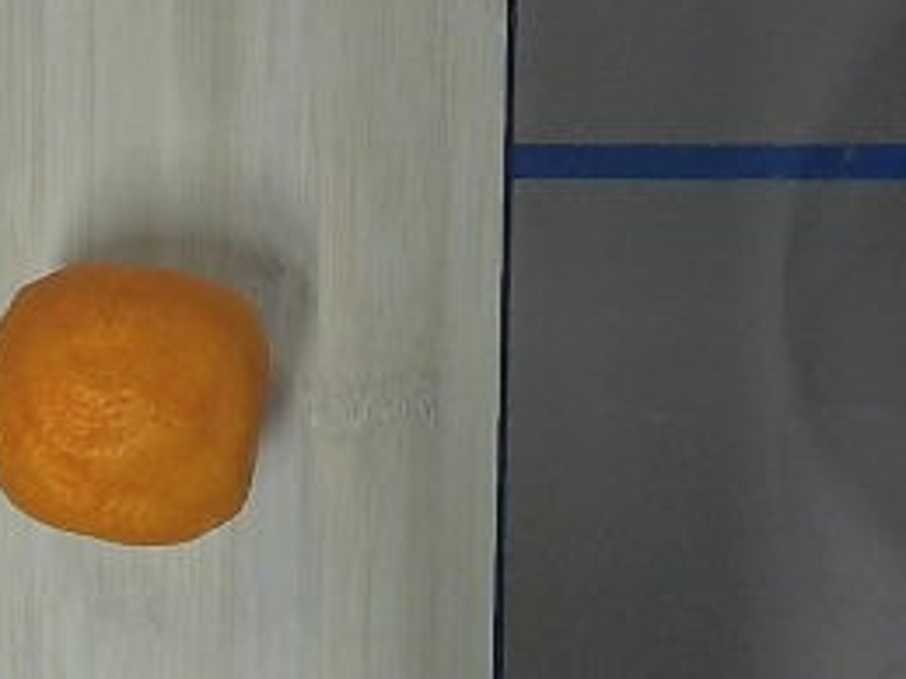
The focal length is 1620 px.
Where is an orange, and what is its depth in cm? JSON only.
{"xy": [124, 397], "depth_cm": 38.7}
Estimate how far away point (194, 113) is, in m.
0.451
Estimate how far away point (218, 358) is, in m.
0.395
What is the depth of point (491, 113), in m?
0.452
